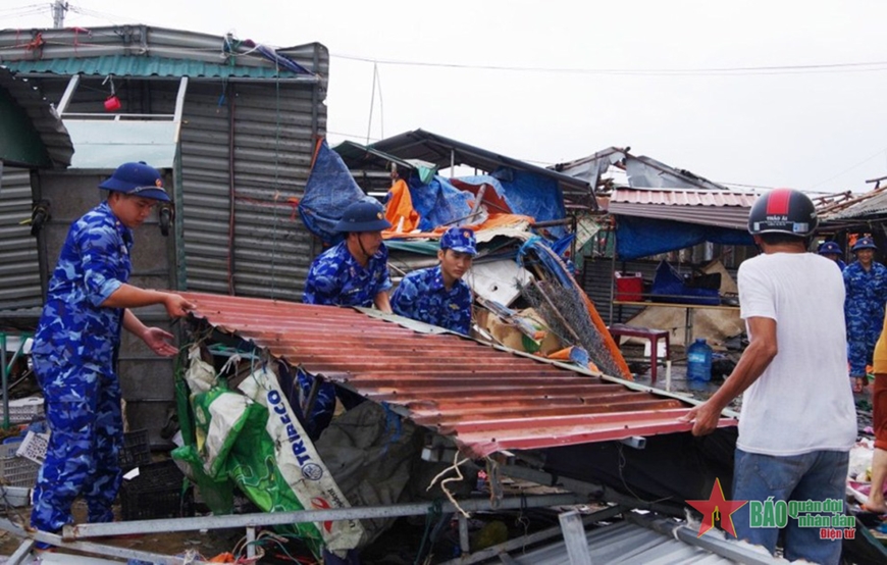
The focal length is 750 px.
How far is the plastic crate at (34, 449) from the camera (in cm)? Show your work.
Endpoints: (46, 433), (33, 462)
True size ≈ 21.6 cm
Size in the image = sqrt((46 - 33)^2 + (462 - 433)^2) = 32 px
Depth = focal length * true size / size in the image = 750 * 21.6 / 32 = 506.3 cm
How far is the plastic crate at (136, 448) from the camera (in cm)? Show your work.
Endpoints: (135, 430), (135, 467)
True size ≈ 26.6 cm
Size in the image = 467 - 430 = 37 px
Depth = focal length * true size / size in the image = 750 * 26.6 / 37 = 539.2 cm
